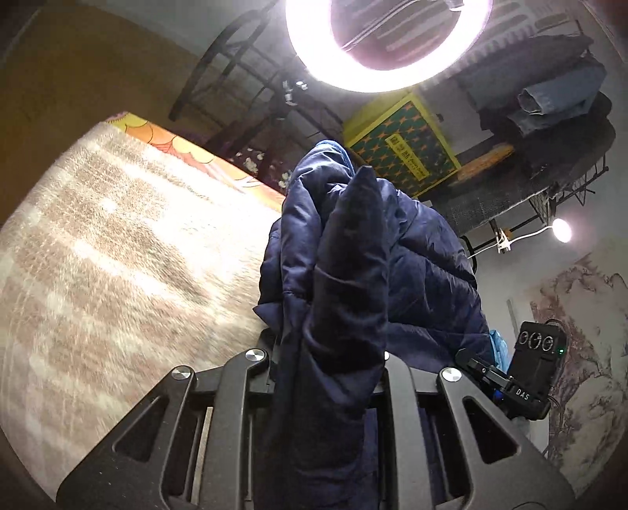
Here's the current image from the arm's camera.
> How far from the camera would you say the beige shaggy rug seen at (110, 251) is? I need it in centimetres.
approximately 12.7 centimetres
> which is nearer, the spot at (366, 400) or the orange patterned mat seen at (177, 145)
the spot at (366, 400)
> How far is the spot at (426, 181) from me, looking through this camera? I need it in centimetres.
approximately 74.4 centimetres
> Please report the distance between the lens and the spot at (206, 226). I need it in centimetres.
approximately 19.1 centimetres
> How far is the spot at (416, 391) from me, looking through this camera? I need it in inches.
approximately 2.4 inches
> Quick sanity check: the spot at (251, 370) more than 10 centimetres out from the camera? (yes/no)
no
